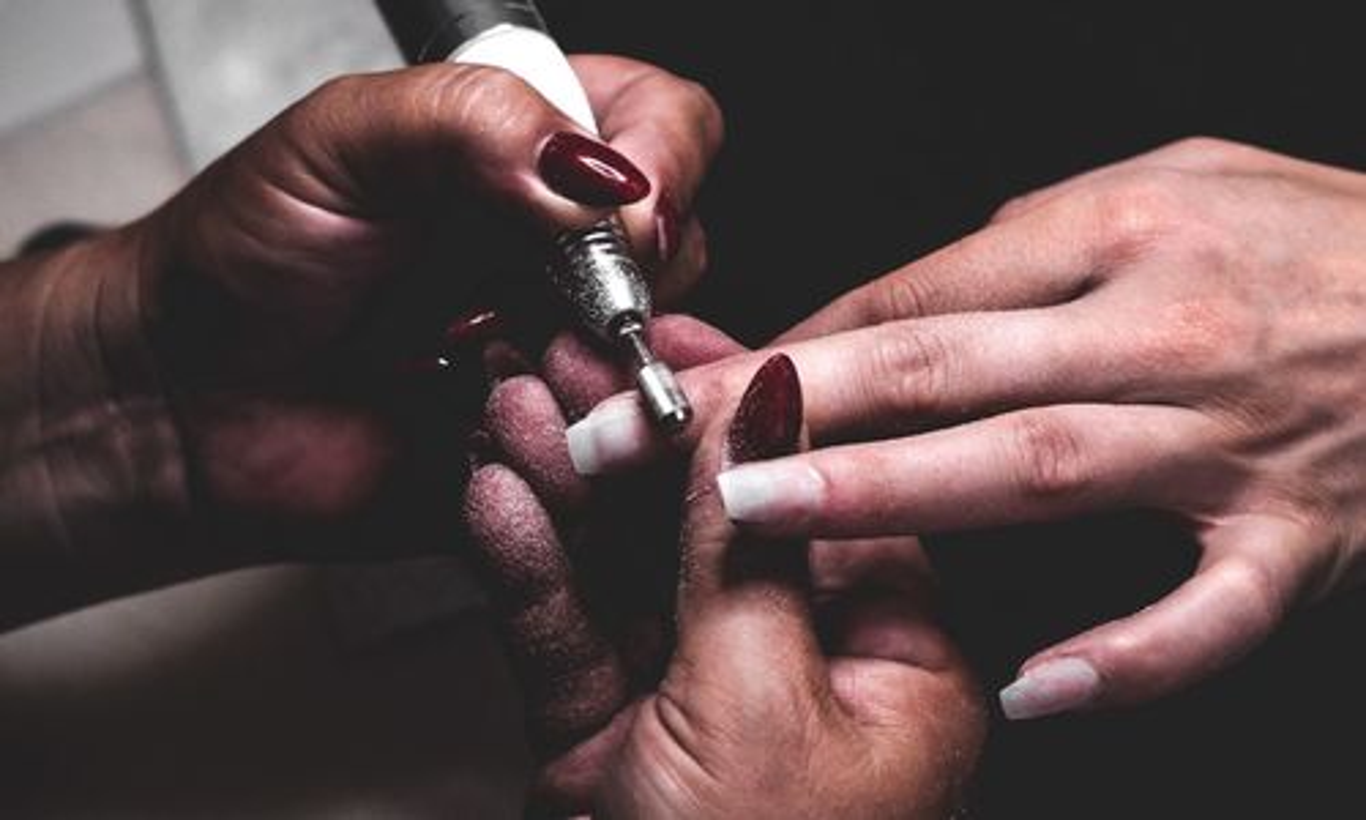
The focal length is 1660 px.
Operator: Depth estimate for the metal drill bit, please.
Robot: The z-distance from the camera to the metal drill bit is 9.9 in.
Operator: Report the depth value at point 45,353.
Robot: Relative to the camera, point 45,353 sits at a depth of 13.5 in.
Operator: Tell me if point 851,619 is nearer to the camera than 4.8 in.
Robot: No.
